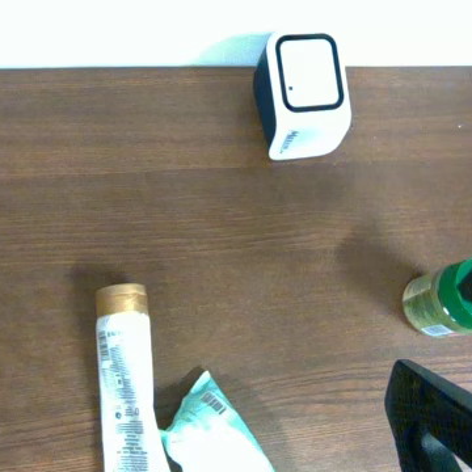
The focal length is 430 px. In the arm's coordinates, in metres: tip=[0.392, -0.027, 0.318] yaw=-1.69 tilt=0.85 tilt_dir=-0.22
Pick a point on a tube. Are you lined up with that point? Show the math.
Tube: pixel (133, 450)
Where the gripper would land, going straight down: (139, 402)
Offset right in the picture ~ -0.004 m
Offset up in the picture ~ -0.037 m
Picture right, in the arm's axes = (cos(yaw), sin(yaw)) = (cos(-1.69), sin(-1.69)) = (-0.119, -0.993)
Picture up, in the arm's axes = (-sin(yaw), cos(yaw)) = (0.993, -0.119)
Move = offset right * picture right + offset up * picture up = -0.004 * (-0.119, -0.993) + (-0.037) * (0.993, -0.119) = (-0.036, 0.008) m
New position = tip + move = (0.392, -0.027) + (-0.036, 0.008) = (0.356, -0.019) m
Length of the move = sqrt((-0.036)**2 + 0.008**2) = 0.037 m
Lined up (within 0.02 m)? 0.037 >= 0.02, so no
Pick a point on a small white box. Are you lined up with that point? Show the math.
Small white box: pixel (302, 96)
Where the gripper would land, going straight down: (139, 402)
Offset right in the picture ~ 0.158 m
Offset up in the picture ~ 0.309 m
Picture right, in the arm's axes = (cos(yaw), sin(yaw)) = (cos(-1.69), sin(-1.69)) = (-0.119, -0.993)
Picture up, in the arm's axes = (-sin(yaw), cos(yaw)) = (0.993, -0.119)
Move = offset right * picture right + offset up * picture up = 0.158 * (-0.119, -0.993) + 0.309 * (0.993, -0.119) = (0.288, -0.194) m
New position = tip + move = (0.392, -0.027) + (0.288, -0.194) = (0.680, -0.221) m
Length of the move = sqrt(0.288**2 + (-0.194)**2) = 0.347 m
Lined up (within 0.02 m)? 0.347 >= 0.02, so no
